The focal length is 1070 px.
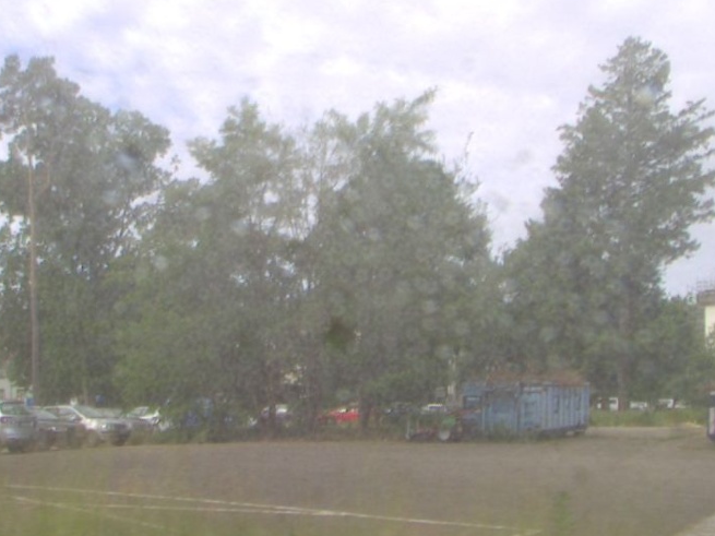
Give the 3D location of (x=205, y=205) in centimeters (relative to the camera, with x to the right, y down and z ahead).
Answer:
(-471, -182, 3308)

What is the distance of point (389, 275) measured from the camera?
30.4 meters

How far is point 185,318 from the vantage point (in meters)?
31.1

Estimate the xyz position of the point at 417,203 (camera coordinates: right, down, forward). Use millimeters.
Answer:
(1728, -1831, 33452)

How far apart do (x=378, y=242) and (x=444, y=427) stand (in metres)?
6.43

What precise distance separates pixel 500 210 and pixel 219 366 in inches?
394

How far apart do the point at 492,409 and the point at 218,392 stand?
8.30 metres

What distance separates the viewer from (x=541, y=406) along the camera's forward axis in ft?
106

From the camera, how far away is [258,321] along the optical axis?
3239cm

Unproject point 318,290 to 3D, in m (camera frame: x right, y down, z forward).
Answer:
(-1.32, 0.69, 34.28)

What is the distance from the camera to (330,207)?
105ft

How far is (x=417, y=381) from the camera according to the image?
3165 cm

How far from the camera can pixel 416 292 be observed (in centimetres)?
3039

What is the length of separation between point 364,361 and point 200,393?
619cm

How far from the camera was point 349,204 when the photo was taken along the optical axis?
32.2 metres

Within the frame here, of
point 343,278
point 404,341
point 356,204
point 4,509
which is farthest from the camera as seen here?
point 404,341

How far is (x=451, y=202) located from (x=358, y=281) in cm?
439

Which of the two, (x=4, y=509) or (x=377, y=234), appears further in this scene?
(x=377, y=234)

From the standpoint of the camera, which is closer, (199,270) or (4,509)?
(4,509)

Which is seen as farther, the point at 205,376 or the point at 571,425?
the point at 571,425

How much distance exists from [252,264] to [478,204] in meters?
7.88

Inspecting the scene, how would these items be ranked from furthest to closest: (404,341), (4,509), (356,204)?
(404,341)
(356,204)
(4,509)

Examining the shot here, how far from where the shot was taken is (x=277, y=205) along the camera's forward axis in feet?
109
